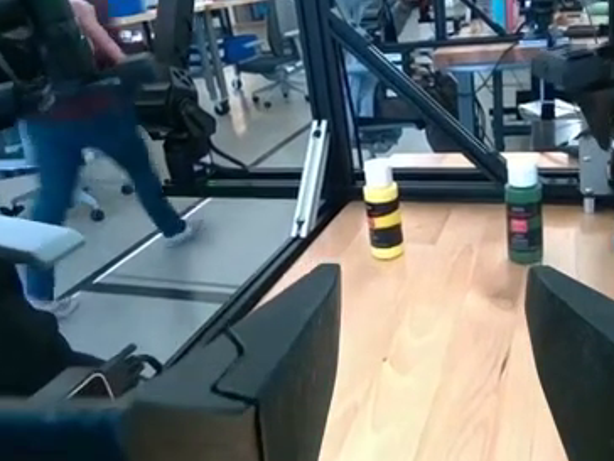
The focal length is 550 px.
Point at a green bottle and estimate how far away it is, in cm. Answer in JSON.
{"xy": [523, 181], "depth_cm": 49.5}
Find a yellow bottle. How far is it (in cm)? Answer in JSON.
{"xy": [382, 189], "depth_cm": 53.5}
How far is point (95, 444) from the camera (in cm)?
3.4
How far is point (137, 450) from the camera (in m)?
0.035
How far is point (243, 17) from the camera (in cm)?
485.6
